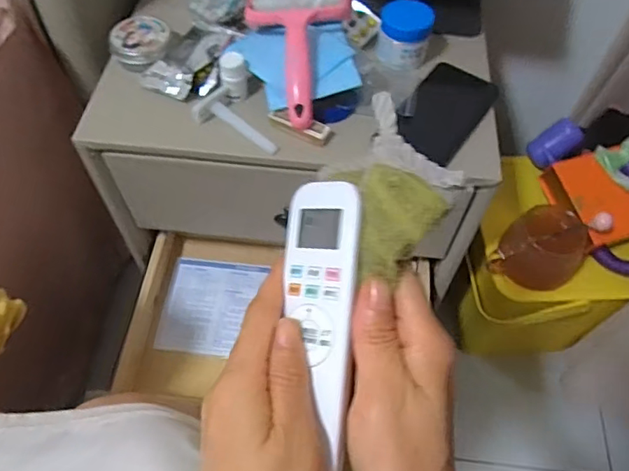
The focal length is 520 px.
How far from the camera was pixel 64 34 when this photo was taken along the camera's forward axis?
619mm

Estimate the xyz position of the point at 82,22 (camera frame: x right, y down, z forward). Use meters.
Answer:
(-0.265, -0.244, 0.608)

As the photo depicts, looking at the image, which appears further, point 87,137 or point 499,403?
point 499,403

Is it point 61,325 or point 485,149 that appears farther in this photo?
point 61,325

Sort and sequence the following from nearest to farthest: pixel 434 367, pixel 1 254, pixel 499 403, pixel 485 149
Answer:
pixel 434 367 → pixel 485 149 → pixel 1 254 → pixel 499 403

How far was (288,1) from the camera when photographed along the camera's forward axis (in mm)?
564

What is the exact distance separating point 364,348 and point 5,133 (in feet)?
1.811

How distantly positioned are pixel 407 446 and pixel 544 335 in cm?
65.1

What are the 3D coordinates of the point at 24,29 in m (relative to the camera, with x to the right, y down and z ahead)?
(-0.329, -0.234, 0.605)

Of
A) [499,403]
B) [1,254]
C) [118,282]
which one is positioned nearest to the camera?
[1,254]

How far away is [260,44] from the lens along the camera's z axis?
60.8cm

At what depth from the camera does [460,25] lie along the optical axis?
669 millimetres

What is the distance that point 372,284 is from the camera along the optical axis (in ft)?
0.786

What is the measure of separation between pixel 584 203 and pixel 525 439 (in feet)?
1.297

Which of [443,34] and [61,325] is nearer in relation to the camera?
[443,34]

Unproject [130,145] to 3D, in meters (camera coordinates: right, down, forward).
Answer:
(-0.201, -0.098, 0.579)

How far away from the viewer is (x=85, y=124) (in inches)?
22.17

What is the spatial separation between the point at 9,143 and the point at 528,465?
0.851 metres

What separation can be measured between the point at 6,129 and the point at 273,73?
313 millimetres

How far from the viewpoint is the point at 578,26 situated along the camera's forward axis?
801 mm

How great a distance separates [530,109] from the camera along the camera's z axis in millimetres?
898

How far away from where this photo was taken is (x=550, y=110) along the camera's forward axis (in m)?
0.884

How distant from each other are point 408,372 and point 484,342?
2.204ft
